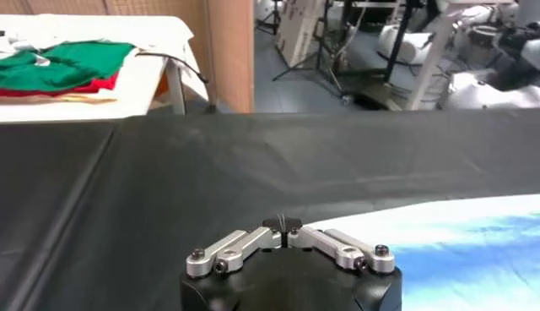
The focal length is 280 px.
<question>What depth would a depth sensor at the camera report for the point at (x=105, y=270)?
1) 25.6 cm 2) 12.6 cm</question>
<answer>1)</answer>
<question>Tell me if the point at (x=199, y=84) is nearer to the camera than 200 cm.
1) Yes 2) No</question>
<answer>1)</answer>
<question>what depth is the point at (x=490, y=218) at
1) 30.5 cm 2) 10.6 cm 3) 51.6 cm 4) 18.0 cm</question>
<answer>1)</answer>
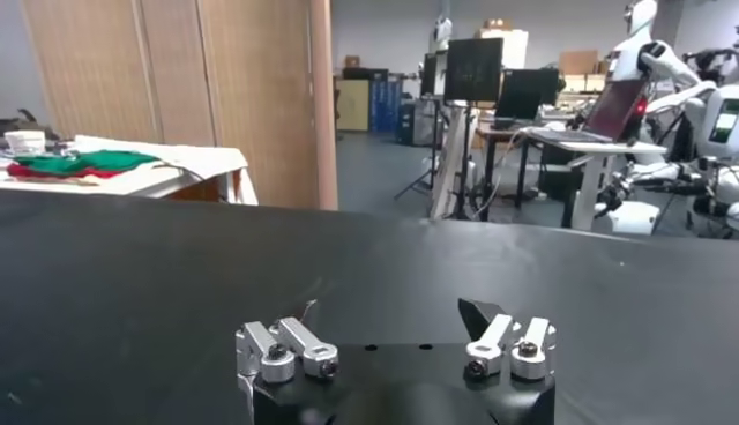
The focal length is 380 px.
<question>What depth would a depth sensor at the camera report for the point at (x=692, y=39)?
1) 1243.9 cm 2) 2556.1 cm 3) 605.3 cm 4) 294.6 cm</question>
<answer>3)</answer>
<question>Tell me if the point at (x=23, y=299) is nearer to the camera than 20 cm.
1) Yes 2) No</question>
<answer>2)</answer>
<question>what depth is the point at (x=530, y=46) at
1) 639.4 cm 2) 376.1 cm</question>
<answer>1)</answer>
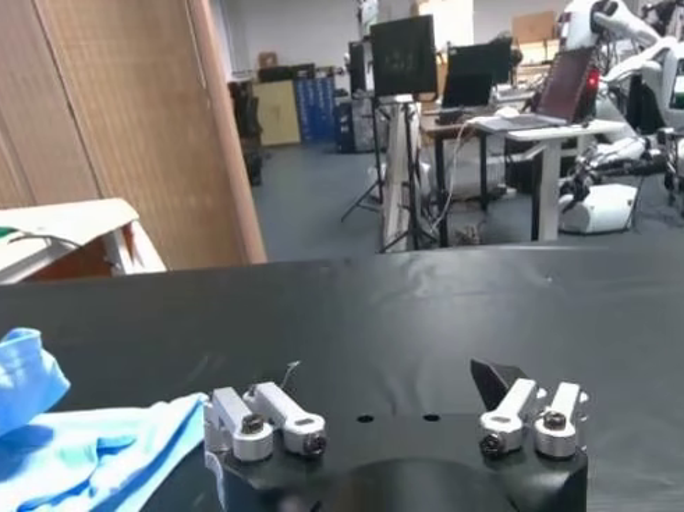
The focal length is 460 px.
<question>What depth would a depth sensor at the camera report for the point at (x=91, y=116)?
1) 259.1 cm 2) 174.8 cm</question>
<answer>2)</answer>
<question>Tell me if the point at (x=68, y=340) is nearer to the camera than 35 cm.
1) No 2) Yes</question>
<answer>1)</answer>
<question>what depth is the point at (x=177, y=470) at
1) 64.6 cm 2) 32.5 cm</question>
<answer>2)</answer>
